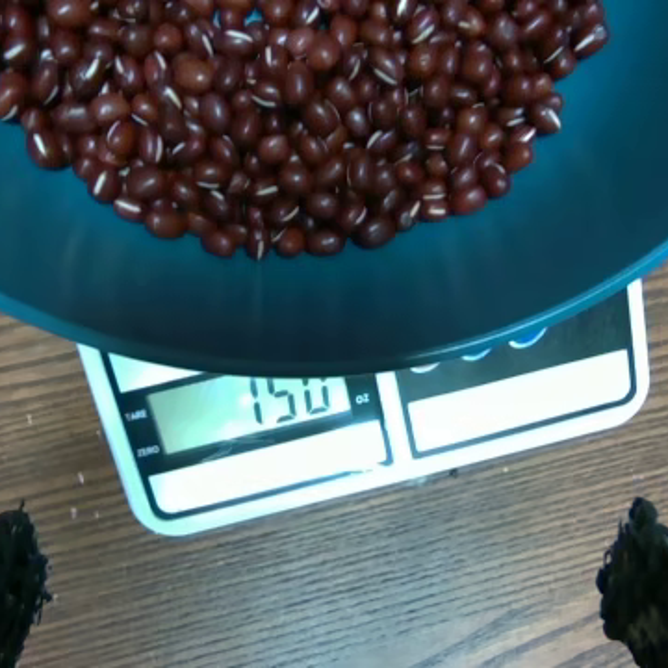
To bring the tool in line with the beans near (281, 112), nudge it left.
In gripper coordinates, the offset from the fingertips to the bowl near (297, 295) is 0.7 cm left, 3.0 cm up and 3.3 cm forward.
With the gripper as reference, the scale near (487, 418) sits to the right.
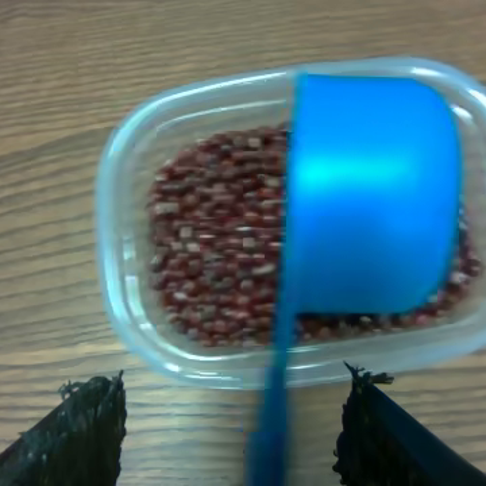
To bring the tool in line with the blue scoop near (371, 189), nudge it right.
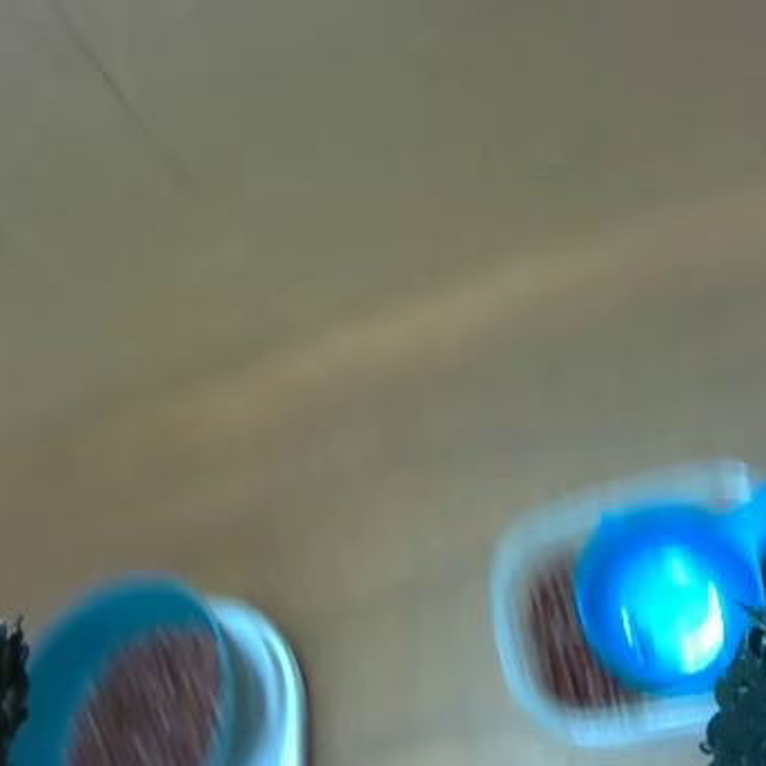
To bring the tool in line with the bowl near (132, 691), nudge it left.
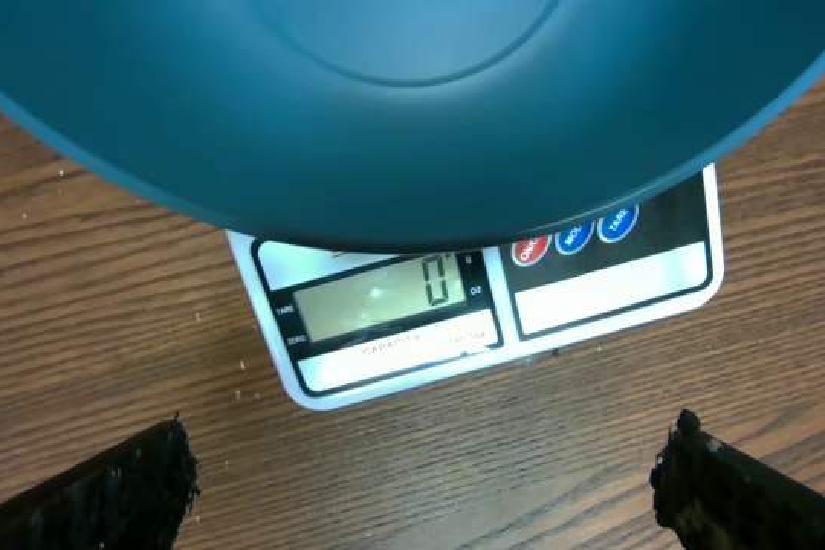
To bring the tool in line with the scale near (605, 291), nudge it right.
